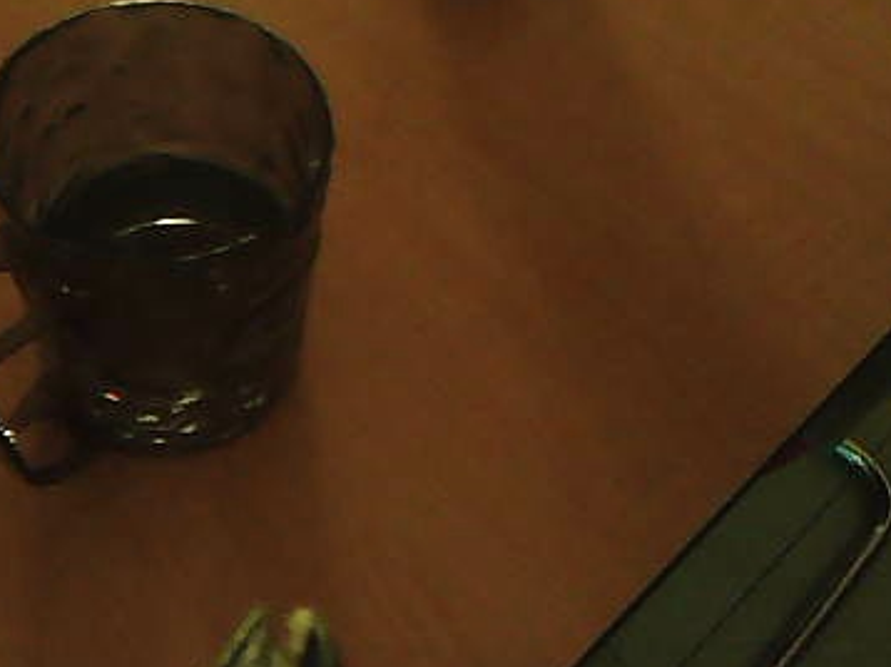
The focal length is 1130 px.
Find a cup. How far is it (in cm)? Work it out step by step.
Pixel: (155, 138)
Edges: (63, 471), (210, 6)
Apparent span = sqrt((210 - 63)^2 + (471 - 6)^2) = 488 px
True span ≈ 12.9 cm
Depth = focal length * true span / apparent span = 1130 * 12.9 / 488 = 29.9 cm
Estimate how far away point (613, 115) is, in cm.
39.6
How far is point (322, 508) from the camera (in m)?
0.301
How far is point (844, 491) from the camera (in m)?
1.164
